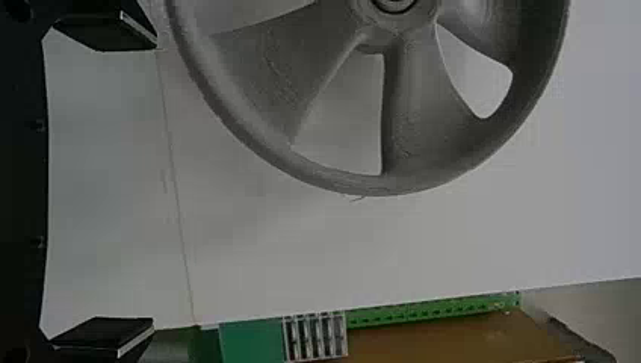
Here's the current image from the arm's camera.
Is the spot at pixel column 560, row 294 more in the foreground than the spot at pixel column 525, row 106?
nope
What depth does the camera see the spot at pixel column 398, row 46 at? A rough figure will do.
220 mm
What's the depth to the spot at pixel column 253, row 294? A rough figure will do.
347 mm
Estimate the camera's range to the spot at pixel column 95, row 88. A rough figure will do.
306 mm
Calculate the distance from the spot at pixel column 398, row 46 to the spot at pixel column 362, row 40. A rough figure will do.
25 mm
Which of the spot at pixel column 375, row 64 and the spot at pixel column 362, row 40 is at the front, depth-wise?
the spot at pixel column 362, row 40
